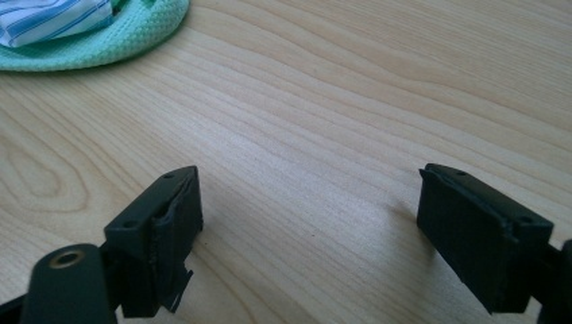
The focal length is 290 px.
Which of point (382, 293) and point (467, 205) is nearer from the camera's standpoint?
point (467, 205)

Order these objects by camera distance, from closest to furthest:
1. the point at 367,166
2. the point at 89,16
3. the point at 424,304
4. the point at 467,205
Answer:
the point at 467,205 → the point at 424,304 → the point at 367,166 → the point at 89,16

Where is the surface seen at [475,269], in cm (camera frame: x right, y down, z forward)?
(4.4, 2.5, 6.7)

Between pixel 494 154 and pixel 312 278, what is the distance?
0.088 m

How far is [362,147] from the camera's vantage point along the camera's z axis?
118 mm

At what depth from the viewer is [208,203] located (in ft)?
0.352

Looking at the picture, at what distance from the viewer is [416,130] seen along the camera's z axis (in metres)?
0.122

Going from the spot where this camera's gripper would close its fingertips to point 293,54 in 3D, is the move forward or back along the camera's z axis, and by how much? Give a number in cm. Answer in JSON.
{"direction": "forward", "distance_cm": 3.2}

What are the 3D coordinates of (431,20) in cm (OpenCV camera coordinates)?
(7.8, -7.6, 15.7)

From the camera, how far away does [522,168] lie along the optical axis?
0.113 m

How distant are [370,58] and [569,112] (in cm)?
8.8

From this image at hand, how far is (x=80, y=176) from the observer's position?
11.2cm

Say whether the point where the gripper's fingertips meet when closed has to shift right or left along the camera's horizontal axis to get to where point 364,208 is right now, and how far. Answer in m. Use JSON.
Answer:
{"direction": "right", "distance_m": 0.020}

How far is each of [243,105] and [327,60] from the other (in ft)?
0.158

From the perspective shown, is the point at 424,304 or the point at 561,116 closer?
the point at 424,304

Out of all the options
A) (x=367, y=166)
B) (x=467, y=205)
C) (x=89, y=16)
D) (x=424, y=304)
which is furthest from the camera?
(x=89, y=16)

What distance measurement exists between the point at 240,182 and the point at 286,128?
0.030 metres

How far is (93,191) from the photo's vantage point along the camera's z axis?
0.110 m

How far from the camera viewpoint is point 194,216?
0.083 metres

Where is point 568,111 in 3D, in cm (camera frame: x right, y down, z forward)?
(12.3, -2.2, 12.6)

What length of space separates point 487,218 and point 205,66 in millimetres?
127

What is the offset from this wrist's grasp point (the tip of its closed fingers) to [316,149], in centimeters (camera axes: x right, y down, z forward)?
(0.4, -1.2, 0.6)

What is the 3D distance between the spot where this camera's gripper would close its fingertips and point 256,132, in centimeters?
2.9

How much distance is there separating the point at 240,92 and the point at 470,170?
10.0 centimetres

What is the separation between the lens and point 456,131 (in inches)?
4.80

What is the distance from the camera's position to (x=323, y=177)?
4.41 inches
